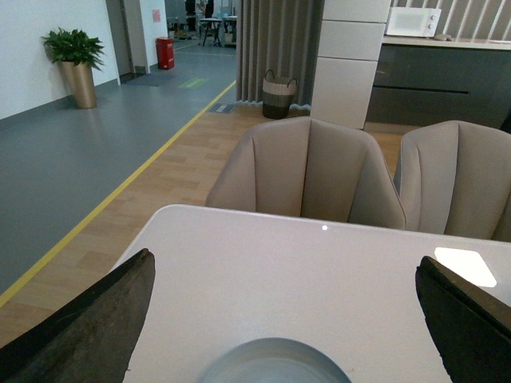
Input: Would you say the end effector should go up or down, in its camera view, to point directly at the plate located at <267, 359>? Reply in plain English.
Output: Go down to aim at the plate located at <267, 359>.
Input: What's the distance from my viewpoint to the plate located at <267, 359>? Reply in plain English.
Output: That's 0.432 m.
